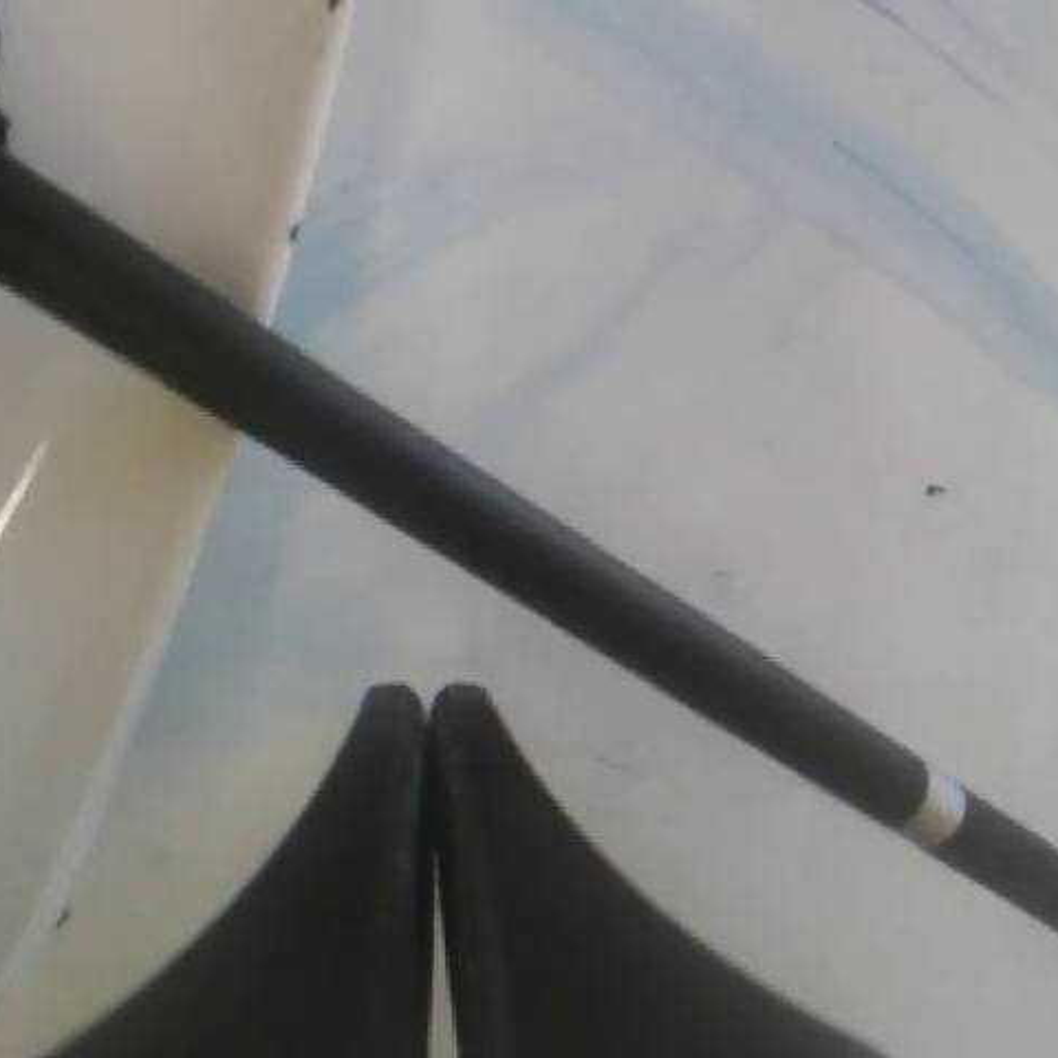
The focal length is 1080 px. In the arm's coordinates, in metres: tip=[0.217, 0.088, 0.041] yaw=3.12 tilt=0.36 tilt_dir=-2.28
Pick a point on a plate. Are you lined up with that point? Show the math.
Plate: at (34, 664)
Going straight down, the gripper lands at: (358, 700)
Error right in the picture ≈ -0.043 m
Error up in the picture ≈ 0.008 m
Picture right, in the arm's axes = (cos(yaw), sin(yaw)) = (cos(3.12), sin(3.12)) = (-1.000, 0.022)
Picture up, in the arm's axes = (-sin(yaw), cos(yaw)) = (-0.022, -1.000)
Move = error right * picture right + error up * picture up = -0.043 * (-1.000, 0.022) + 0.008 * (-0.022, -1.000) = (0.043, -0.009) m
Target = tip + move = (0.217, 0.088) + (0.043, -0.009) = (0.260, 0.079) m
Length of the move = sqrt(0.043^2 + (-0.009)^2) = 0.044 m
Lined up (within 0.02 m)? 0.044 >= 0.02, so no
